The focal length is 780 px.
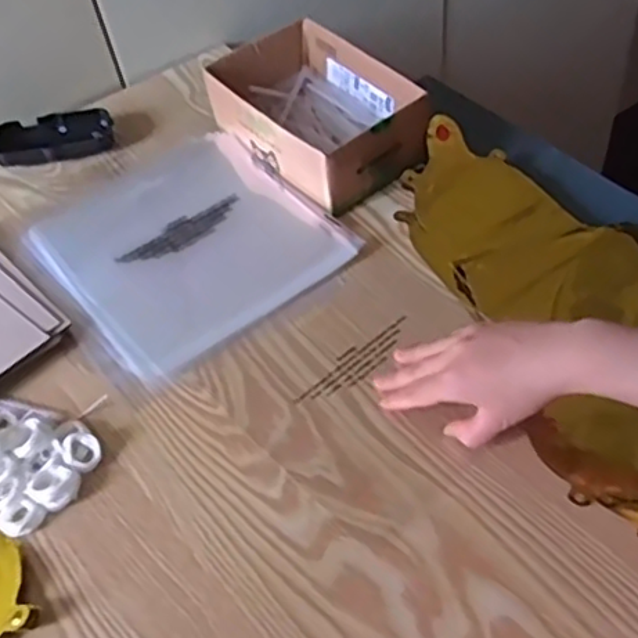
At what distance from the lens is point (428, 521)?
51.1 centimetres

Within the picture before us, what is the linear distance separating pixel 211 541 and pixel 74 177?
0.42 meters

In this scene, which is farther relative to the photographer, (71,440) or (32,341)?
(32,341)

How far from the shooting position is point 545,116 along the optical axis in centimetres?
209.7

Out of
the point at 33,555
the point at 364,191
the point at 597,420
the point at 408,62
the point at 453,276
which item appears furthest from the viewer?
the point at 408,62

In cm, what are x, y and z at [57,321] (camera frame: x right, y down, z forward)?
(-20.5, 0.3, 64.6)

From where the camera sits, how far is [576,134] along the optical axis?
2.10 meters

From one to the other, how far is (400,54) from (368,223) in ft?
1.60

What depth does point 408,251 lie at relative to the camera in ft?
2.21

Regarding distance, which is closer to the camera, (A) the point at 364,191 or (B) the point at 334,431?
(B) the point at 334,431

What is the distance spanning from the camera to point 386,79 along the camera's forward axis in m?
0.74

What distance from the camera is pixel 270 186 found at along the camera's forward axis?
0.77 meters

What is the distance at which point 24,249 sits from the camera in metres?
0.71

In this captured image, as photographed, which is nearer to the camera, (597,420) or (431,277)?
(597,420)

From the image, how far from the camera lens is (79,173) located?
0.79 metres

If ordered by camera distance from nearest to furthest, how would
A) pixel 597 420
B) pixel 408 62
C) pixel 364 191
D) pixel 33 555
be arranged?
pixel 33 555, pixel 597 420, pixel 364 191, pixel 408 62

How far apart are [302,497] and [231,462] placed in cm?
5.9

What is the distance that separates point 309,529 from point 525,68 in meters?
1.77

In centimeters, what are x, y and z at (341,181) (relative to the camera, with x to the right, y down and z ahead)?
(2.0, -11.9, 68.7)

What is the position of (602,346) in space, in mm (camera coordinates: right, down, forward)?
(174, 17, 465)

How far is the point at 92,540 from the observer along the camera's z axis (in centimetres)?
53.1

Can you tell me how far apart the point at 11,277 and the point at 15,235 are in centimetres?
6.3

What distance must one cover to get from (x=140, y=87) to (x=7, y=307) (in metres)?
0.32
